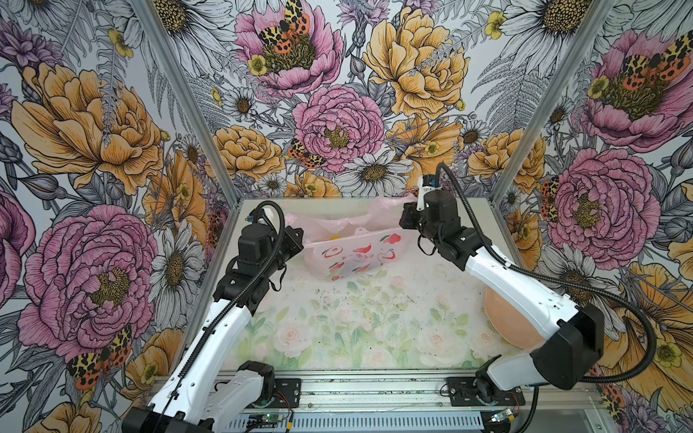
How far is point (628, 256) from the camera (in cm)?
67.5
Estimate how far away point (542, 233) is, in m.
0.980
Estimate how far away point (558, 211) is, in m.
0.906
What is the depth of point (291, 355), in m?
0.825
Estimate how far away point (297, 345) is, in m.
0.850
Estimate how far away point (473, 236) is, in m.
0.566
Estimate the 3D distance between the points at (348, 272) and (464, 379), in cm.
45.2
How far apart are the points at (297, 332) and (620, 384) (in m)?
0.876
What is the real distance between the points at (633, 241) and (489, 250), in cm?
45.4
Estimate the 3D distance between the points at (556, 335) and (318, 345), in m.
0.628
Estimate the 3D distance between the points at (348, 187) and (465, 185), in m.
0.532
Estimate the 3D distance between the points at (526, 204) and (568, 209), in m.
0.211
